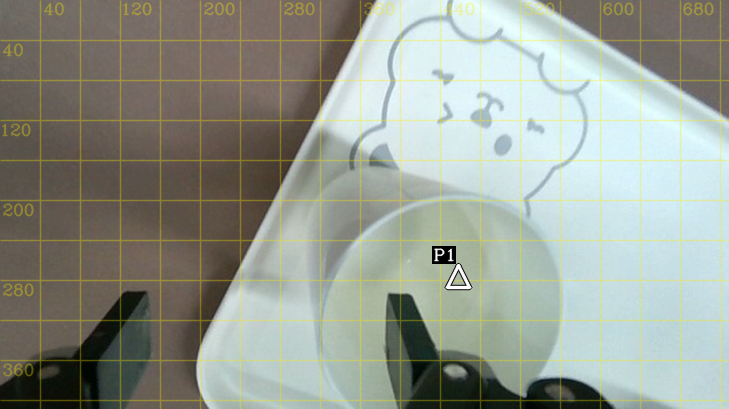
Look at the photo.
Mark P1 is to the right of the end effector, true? yes
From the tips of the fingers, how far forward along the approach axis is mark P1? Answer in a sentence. Measured along the approach axis, the fingertips are short of mark P1 by 42 mm.
